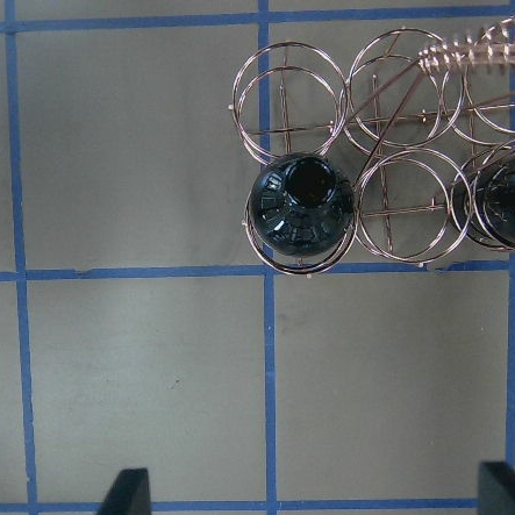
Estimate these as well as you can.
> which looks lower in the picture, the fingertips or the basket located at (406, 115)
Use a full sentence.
In the picture, the fingertips appear lower than the basket located at (406, 115).
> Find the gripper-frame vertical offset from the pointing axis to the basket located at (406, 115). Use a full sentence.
The up/down offset of the basket located at (406, 115) from the tool axis, in gripper coordinates, is 18.1 centimeters up.
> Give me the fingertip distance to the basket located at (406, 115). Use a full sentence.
The gap between the jaw tips and the basket located at (406, 115) is about 42.6 centimeters.
